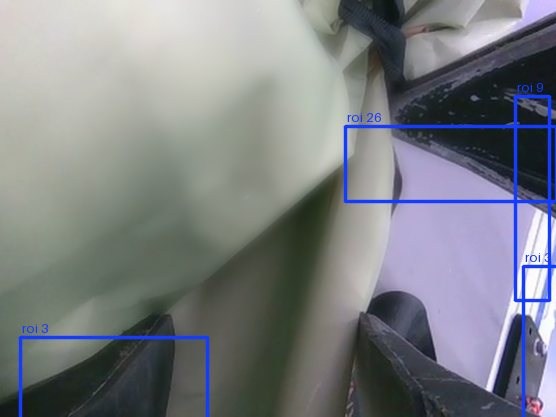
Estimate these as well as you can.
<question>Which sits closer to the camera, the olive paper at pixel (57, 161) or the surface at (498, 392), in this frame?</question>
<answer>The olive paper at pixel (57, 161)</answer>
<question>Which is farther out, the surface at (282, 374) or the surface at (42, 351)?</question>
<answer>The surface at (282, 374)</answer>
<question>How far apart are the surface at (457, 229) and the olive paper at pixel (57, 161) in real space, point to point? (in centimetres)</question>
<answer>26.6 centimeters</answer>
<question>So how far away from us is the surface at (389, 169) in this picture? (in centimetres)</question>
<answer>16.0 centimeters</answer>
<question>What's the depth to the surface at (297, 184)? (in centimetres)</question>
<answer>14.0 centimeters</answer>
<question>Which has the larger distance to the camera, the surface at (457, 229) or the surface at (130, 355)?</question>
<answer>The surface at (457, 229)</answer>
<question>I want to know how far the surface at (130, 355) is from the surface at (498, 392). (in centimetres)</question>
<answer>34.1 centimeters</answer>
